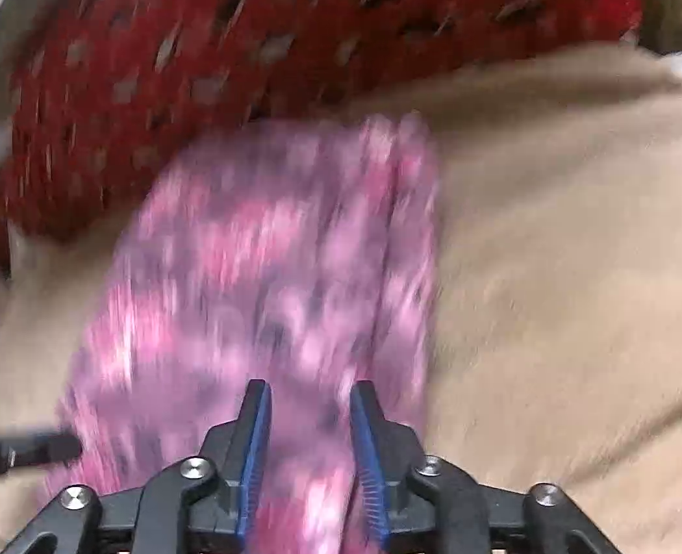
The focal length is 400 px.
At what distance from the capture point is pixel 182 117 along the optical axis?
41.2cm

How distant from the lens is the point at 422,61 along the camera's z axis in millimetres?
330

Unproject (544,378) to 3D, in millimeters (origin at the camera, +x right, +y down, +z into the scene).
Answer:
(63, 31, 110)

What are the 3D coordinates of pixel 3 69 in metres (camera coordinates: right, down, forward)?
(-0.463, -0.300, 0.356)

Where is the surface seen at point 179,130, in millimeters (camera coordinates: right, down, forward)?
(-187, -174, 426)

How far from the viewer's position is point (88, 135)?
1.444ft

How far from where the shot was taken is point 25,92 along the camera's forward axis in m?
0.392

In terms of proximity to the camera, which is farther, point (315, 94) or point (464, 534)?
point (315, 94)

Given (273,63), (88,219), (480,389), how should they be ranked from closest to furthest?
1. (480,389)
2. (273,63)
3. (88,219)

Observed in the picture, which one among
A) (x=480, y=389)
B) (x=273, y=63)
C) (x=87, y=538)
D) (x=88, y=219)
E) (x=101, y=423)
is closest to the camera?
(x=87, y=538)

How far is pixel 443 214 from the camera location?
0.173m

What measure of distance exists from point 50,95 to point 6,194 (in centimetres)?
32.8

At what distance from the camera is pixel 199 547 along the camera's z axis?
6.0 cm

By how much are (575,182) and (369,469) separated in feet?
0.454

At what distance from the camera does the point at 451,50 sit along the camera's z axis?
12.41 inches

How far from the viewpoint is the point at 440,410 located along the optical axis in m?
0.123

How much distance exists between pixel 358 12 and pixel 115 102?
307mm

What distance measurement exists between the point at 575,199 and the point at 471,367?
8.1cm

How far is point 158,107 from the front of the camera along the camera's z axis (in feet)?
1.321

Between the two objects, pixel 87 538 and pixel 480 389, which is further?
pixel 480 389

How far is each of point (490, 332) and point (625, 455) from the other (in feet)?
0.206
